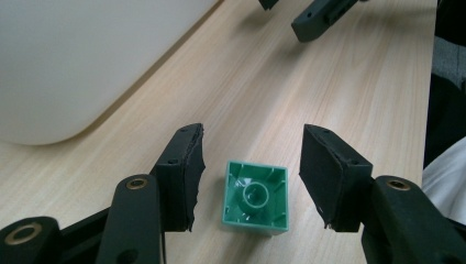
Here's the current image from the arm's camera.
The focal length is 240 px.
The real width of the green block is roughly 3.1 cm.
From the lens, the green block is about 12.1 cm away.
